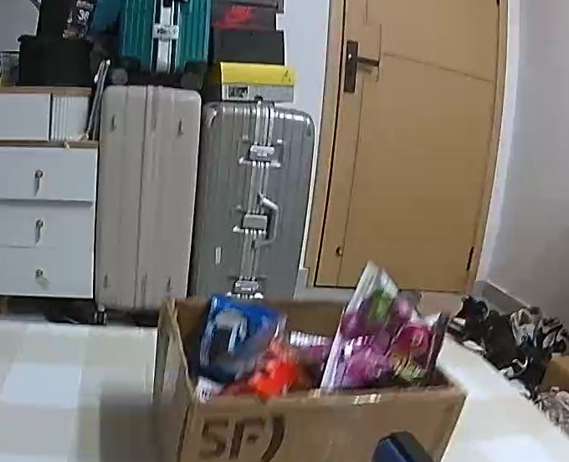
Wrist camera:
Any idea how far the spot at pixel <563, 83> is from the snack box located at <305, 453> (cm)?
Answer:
303 centimetres
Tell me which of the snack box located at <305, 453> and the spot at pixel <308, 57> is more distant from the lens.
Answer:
The spot at pixel <308, 57>
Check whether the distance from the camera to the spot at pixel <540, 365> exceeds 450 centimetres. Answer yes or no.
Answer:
No
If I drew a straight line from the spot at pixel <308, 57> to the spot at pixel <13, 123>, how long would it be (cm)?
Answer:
153 centimetres
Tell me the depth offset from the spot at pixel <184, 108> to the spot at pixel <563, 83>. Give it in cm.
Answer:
80 centimetres
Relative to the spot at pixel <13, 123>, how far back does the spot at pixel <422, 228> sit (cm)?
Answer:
139 centimetres
